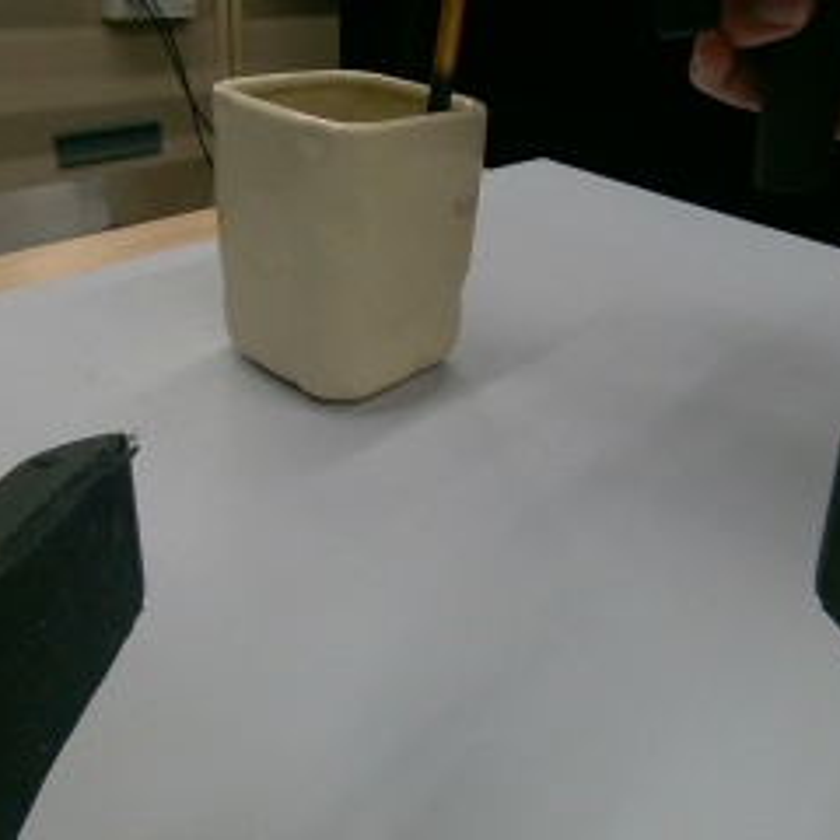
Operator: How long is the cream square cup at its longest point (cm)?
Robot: 13.5
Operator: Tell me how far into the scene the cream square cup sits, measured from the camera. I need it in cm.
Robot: 24.3
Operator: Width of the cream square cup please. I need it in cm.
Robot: 9.5
